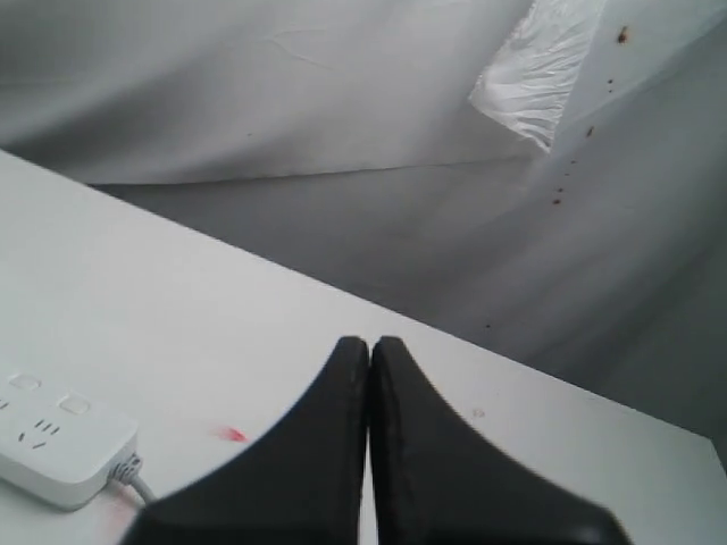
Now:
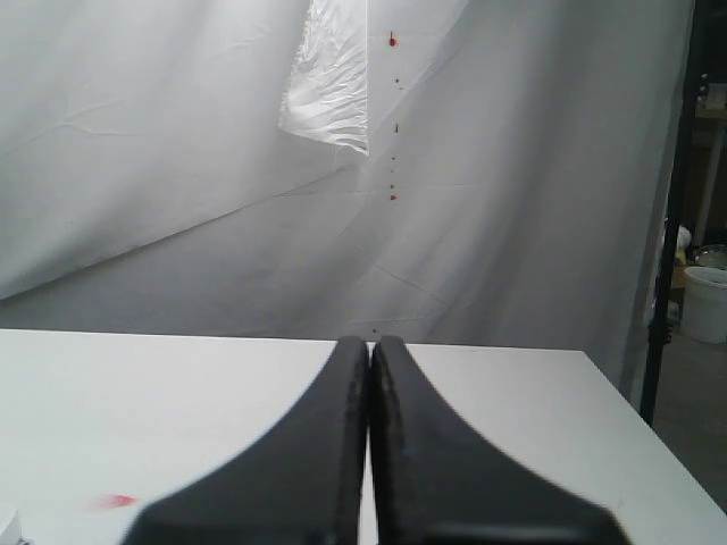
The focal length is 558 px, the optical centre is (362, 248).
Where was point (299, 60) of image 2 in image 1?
[515, 36]
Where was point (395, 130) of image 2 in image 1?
[588, 133]
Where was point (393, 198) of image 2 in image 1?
[557, 202]
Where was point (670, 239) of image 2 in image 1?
out of view
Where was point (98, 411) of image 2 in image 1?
[232, 334]
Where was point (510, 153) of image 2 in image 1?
[710, 196]
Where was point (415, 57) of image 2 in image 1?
[640, 61]
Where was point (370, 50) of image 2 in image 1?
[594, 42]
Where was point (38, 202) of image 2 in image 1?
[224, 108]
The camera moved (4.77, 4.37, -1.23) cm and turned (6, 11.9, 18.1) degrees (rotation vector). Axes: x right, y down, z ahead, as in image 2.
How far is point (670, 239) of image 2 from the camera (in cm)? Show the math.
In image 1: out of view, so can't triangulate
Depth by eye ≈ 90.2 cm
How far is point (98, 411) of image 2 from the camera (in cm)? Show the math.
In image 1: (232, 334)
Lens distortion: small
With the camera's turn undone = (232, 334) rotated by (-6, -11.9, -18.1) degrees = (146, 462)
Shift in y = 462 - 411 = 51 px
Pixels from centre = 462 - 248 = 214 px
Depth = (focal length × move down - pixels from centre × move ahead) / shift = (558 × 4.37 - 214 × (-1.23)) / 51 = (2438.46 - (-263.22)) / 51 = 2701.68 / 51 = 53.0 cm
